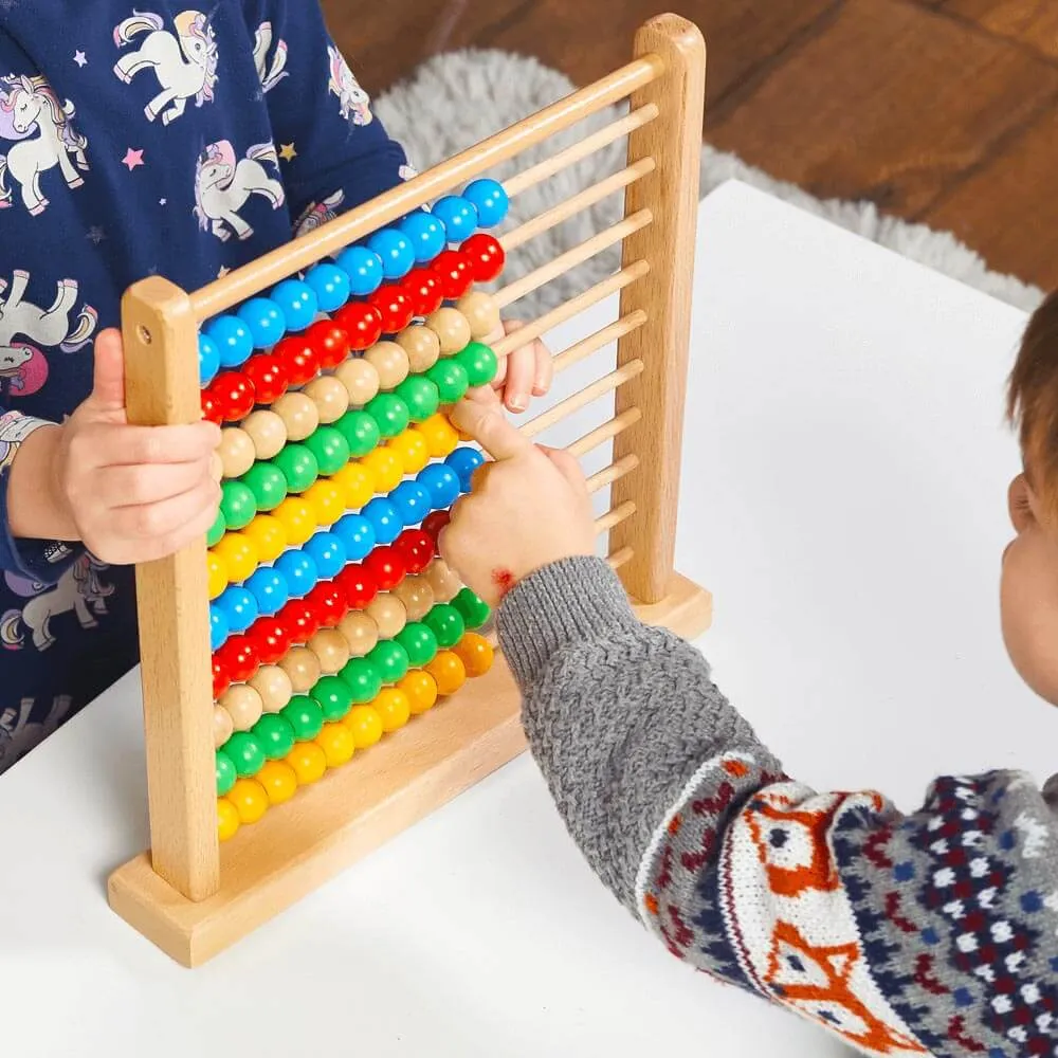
[request] The abacus base at x=352, y=808 to pixel x=942, y=406, how far? I need it in cm. Format: JSON
[reply] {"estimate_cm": 42.0}
[request] The wooden abacus at x=489, y=707 to the wooden rod at x=422, y=188, how far? I need it in cm. Format: JSON
[reply] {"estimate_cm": 26.3}
[request] Pixel x=419, y=697 to the abacus vertical post at x=172, y=612, how far? I need it in cm. Format: JSON
[reply] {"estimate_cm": 18.9}
[request] Pixel x=982, y=850 to the grey ribbed cuff at x=560, y=613, how far? I need it in cm. Format: JSON
[reply] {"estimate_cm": 21.1}
[request] From this vantage point, how far off is the abacus vertical post at x=172, y=612? I need it in cm. Format: JSON
[reply] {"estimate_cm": 102.6}
[request] i need the depth for pixel x=942, y=406
I need it in cm. Format: JSON
[reply] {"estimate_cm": 139.4}
